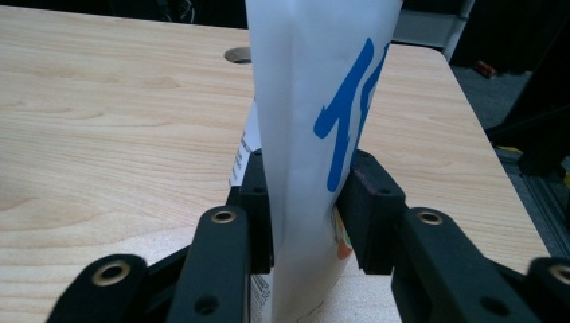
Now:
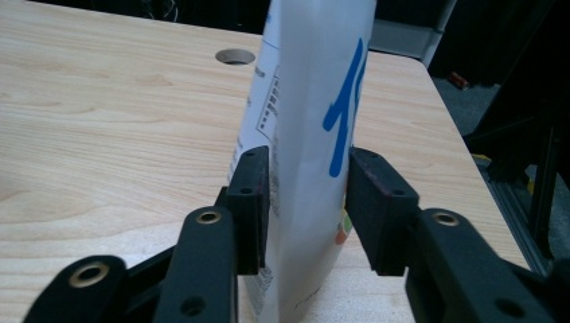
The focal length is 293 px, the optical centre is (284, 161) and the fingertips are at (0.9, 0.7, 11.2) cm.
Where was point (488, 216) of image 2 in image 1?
[514, 218]
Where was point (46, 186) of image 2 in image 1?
[53, 193]
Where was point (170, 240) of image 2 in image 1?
[172, 247]
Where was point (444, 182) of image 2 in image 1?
[464, 181]
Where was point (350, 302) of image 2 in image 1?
[357, 314]
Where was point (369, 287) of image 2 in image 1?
[377, 298]
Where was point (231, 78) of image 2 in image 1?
[239, 78]
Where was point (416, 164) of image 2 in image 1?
[433, 163]
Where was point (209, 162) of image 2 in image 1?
[213, 165]
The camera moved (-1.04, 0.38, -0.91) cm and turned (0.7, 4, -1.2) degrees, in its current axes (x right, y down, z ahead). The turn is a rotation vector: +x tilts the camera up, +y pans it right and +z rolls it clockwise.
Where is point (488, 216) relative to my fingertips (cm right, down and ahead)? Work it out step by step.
Same point in image 1: (514, 218)
Lens distortion: small
Without the rotation = (514, 218) rotated by (-0.7, -4, 1.2) degrees = (482, 223)
Disparity in y = 223 - 216 = 7 px, too small to triangulate
Estimated depth ≈ 20.9 cm
Right of the camera ≈ 14.7 cm
Down from the camera ≈ 3.9 cm
From the fingertips = (right, down, depth) - fingertips = (14.7, 3.9, 20.9) - (0.9, 0.7, 11.2) = (13.8, 3.2, 9.7) cm
Would closing now pinch that exact spot? no
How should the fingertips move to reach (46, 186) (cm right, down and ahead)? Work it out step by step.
Same point in image 1: (53, 193)
Lens distortion: small
Without the rotation = (53, 193) rotated by (-0.7, -4, 1.2) degrees = (17, 193)
Disparity in x = 17 - 46 = -29 px
Pixels from centre = 17 - 284 = -267 px
Depth = (focal length * move right - pixels from centre * move ahead) / disparity = (293 * (-1.04) - (-267) * (-0.91)) / (-29) = (-304.72 - 242.97) / (-29) = -547.69 / (-29) = 18.9 cm
Right of the camera = (x - centre x) * depth / focal length = (46 - 284) * 18.9 / 293 = -15.4 cm
Down from the camera = (y - centre y) * depth / focal length = (186 - 161) * 18.9 / 293 = 1.6 cm
From the fingertips = (right, down, depth) - fingertips = (-15.4, 1.6, 18.9) - (0.9, 0.7, 11.2) = (-16.3, 0.9, 7.7) cm
Would closing now pinch that exact spot? no
